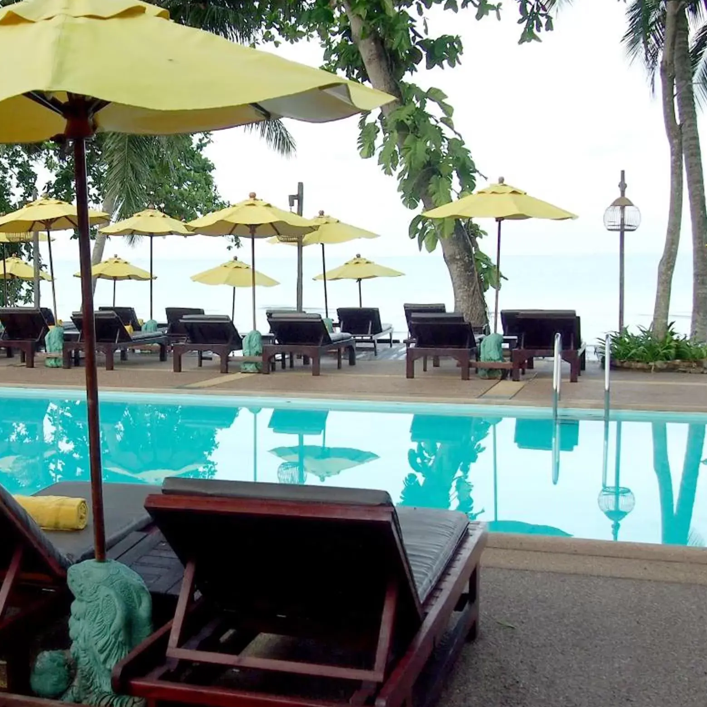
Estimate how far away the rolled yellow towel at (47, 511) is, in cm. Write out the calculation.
Opposite edges: (18, 503), (88, 504)
Actual span ≈ 24.7 cm
Span in pixels = √((88 - 18)² + (504 - 503)²) = 70 px
Focal length ≈ 950 px
Depth = focal length × actual span / span in pixels = 950 × 24.7 / 70 = 335.2 cm
